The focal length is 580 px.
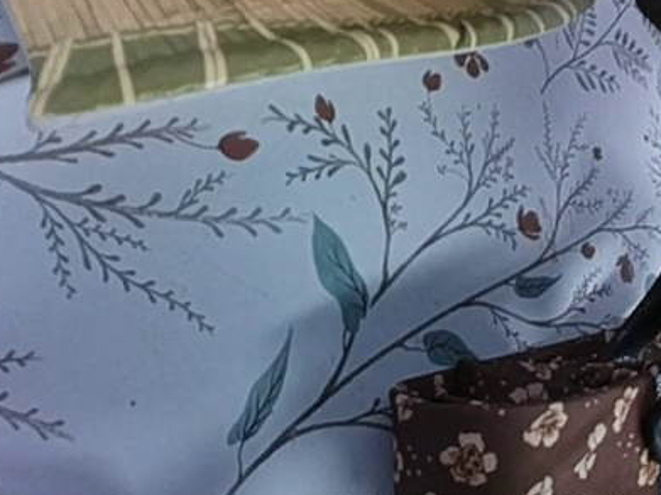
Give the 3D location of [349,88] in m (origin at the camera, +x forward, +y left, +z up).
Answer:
(0.156, -0.005, 0.044)

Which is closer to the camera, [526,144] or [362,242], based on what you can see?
[362,242]

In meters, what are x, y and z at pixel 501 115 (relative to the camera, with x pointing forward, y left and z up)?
(0.184, -0.056, 0.045)

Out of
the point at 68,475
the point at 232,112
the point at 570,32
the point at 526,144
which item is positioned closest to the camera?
the point at 68,475

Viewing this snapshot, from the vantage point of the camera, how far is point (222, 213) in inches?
5.13

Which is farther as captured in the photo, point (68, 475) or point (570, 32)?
point (570, 32)

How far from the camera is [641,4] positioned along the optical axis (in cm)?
12.9

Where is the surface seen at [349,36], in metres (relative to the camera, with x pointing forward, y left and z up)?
(0.113, -0.003, 0.043)

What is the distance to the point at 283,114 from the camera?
144mm

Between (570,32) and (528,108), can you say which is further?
(570,32)

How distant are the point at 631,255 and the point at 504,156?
2.90 inches

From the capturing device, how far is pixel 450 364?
0.150 metres

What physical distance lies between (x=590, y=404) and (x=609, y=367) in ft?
0.090

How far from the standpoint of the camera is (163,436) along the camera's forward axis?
0.368 ft

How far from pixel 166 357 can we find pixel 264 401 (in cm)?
2.4

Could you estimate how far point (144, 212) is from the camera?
0.122 metres

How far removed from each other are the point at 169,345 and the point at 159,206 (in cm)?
3.0

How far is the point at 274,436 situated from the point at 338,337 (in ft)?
0.094

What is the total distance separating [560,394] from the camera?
0.394ft

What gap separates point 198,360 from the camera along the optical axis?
0.120 m

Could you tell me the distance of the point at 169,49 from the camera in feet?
0.322

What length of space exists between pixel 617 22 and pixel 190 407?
0.858ft

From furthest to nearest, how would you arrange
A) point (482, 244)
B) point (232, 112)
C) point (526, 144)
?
point (526, 144) > point (482, 244) > point (232, 112)
